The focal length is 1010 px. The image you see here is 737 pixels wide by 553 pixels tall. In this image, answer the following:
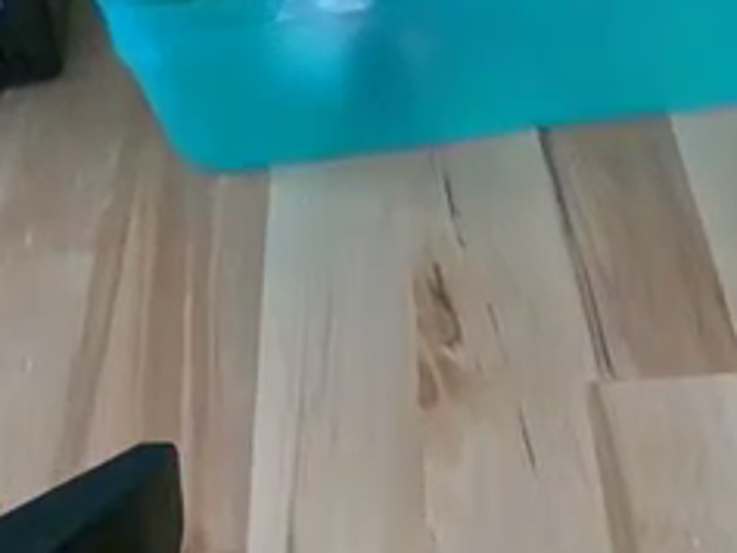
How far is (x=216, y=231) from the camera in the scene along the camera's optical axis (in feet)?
1.045

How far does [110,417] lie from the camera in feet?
0.903

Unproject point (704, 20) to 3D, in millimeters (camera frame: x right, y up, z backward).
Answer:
(102, 78, -305)

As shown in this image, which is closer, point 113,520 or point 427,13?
point 113,520

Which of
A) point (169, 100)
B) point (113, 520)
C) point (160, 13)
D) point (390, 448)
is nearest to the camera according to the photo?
point (113, 520)

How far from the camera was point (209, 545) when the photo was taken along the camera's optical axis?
24.7 centimetres

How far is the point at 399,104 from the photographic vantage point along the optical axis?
31.9 cm

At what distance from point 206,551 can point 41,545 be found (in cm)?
17.1

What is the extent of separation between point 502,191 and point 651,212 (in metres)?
0.047

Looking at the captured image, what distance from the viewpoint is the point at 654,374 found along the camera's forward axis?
26.7 cm

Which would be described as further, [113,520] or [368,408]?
[368,408]

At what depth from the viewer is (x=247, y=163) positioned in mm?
331

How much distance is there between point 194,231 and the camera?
32.0cm

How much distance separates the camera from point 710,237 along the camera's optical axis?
0.297 meters

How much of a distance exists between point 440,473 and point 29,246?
153 millimetres

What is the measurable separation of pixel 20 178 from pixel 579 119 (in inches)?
7.33

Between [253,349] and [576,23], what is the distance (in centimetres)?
13.6

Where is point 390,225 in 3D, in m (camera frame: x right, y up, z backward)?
(0.007, 0.016, -0.313)

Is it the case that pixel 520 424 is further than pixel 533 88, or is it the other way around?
pixel 533 88

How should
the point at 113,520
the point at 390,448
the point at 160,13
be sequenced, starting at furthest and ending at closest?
the point at 160,13 > the point at 390,448 > the point at 113,520

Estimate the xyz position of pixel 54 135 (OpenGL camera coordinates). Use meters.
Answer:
(-0.108, 0.048, -0.357)

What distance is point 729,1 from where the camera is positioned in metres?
0.300

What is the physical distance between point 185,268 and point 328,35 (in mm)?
81
